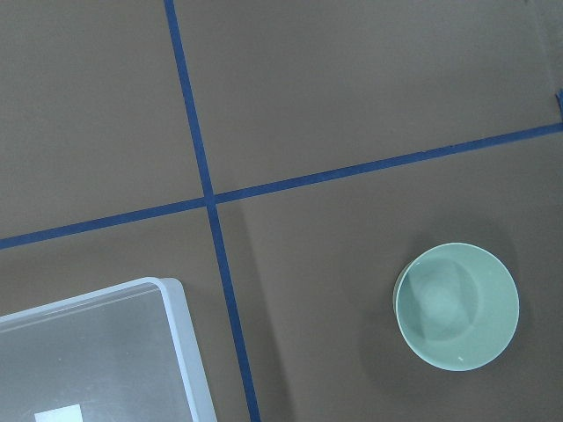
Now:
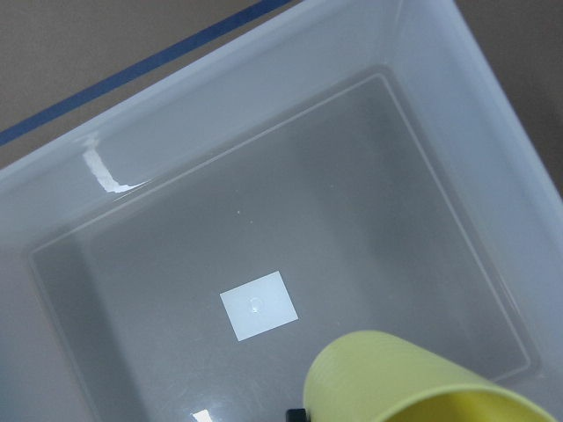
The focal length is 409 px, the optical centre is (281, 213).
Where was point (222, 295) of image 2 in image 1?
[36, 415]
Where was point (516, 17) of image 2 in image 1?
[261, 269]
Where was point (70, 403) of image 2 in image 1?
out of view
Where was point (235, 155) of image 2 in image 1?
[66, 318]
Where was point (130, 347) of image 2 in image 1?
out of view
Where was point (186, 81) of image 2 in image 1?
[17, 317]
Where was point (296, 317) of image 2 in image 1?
out of view
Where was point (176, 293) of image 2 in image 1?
[3, 407]
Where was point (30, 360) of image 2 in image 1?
out of view
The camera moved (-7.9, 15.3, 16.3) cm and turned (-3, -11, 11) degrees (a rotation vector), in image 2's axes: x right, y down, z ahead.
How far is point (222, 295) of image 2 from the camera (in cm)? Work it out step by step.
Same point in image 1: (36, 415)
Lens distortion: small
With the camera's turn undone = (36, 415) rotated by (3, 11, -11) degrees = (172, 406)
Disparity in y = 406 - 295 = 111 px
Pixels from centre = 406 - 213 = 193 px
Depth = (focal length · move down - pixels from centre · move ahead) / disparity = (409 · 15.3 - 193 · 16.3) / 111 = (6257.7 - 3145.9) / 111 = 3111.8 / 111 = 28.0 cm
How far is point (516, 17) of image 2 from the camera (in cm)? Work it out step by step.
Same point in image 1: (261, 269)
Lens distortion: small
With the camera's turn undone = (261, 269) rotated by (3, 11, -11) degrees = (348, 243)
Disparity in y = 243 - 17 = 226 px
Pixels from centre = 243 - 213 = 30 px
Depth = (focal length · move down - pixels from centre · move ahead) / disparity = (409 · 15.3 - 30 · 16.3) / 226 = (6257.7 - 489) / 226 = 5768.7 / 226 = 25.5 cm
